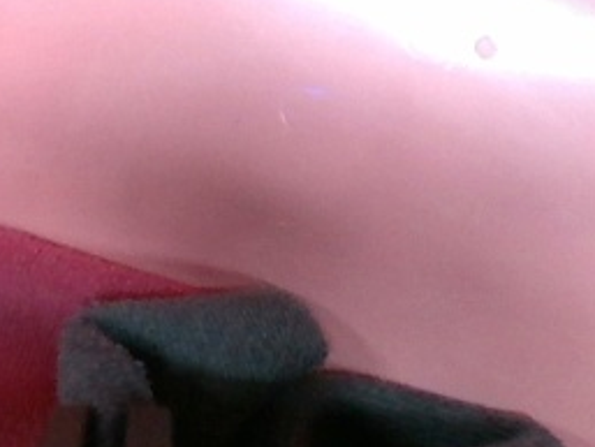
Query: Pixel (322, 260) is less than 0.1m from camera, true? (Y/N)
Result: N
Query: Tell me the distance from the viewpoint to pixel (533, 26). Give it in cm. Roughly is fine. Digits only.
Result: 21
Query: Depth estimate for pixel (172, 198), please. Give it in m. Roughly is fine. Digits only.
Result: 0.22
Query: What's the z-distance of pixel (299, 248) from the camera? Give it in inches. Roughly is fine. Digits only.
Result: 9
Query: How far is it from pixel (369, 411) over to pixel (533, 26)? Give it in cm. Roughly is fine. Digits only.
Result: 10
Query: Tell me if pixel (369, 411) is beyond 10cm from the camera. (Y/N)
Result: Y
